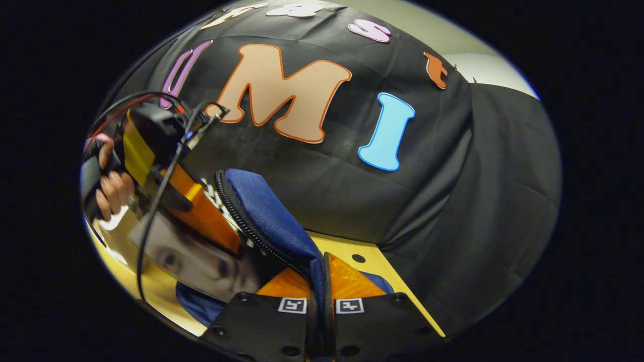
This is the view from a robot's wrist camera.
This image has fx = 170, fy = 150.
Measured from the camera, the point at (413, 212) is 59.1 centimeters away.
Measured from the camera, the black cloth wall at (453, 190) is 60.9 centimeters away.
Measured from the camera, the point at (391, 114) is 45.9 centimeters away.
